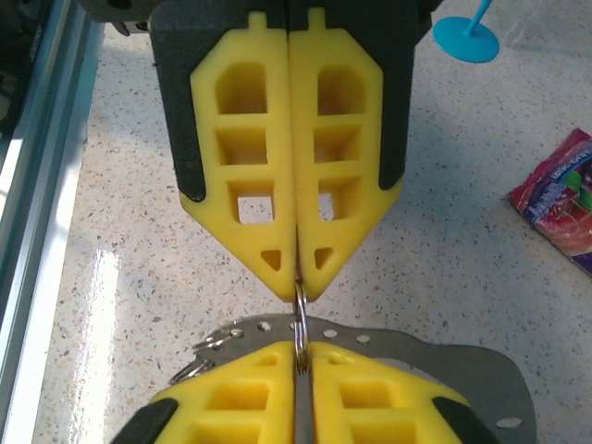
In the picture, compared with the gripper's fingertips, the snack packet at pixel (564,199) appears higher.
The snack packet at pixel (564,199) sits 0.274 m from the gripper's fingertips.
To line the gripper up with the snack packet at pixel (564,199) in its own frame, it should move 0.200 m to the right and 0.030 m down.
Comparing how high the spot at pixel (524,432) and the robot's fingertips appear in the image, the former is lower.
